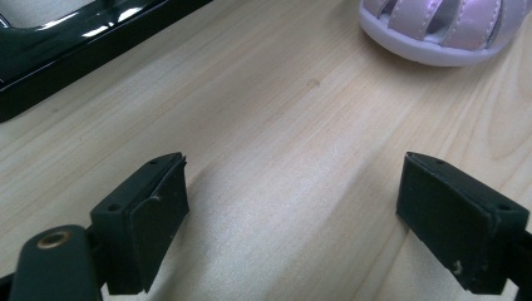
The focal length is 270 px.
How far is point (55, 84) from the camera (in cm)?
12.5
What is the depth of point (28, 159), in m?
0.11
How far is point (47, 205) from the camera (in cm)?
10.2
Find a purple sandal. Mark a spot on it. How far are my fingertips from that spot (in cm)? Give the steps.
Where the fingertips would meet: pixel (289, 168), depth ~ 11.4 cm
Purple sandal: pixel (442, 33), depth ~ 10.8 cm
Ahead = object depth - fingertip depth = 10.8 - 11.4 = -0.6 cm
Right of the fingertips ~ 6.1 cm
Down from the fingertips ~ -5.5 cm
Total distance = sqrt(ahead**2 + right**2 + down**2) = sqrt((-0.6)**2 + 6.1**2 + (-5.5)**2) = 8.2 cm
